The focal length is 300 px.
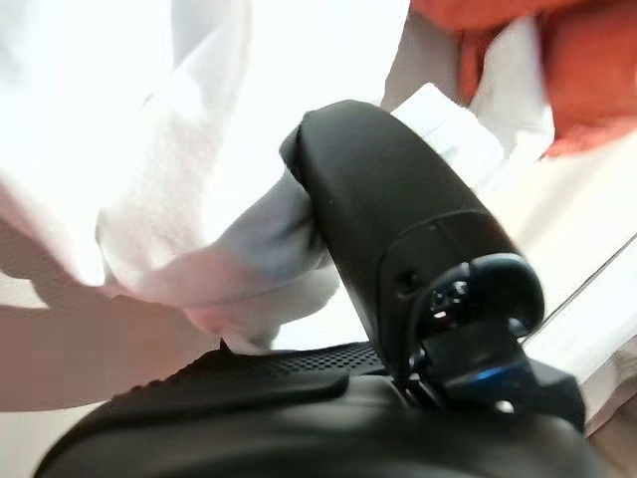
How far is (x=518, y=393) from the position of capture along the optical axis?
5.2 cm

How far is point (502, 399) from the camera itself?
0.052m

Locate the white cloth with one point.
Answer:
(150, 148)
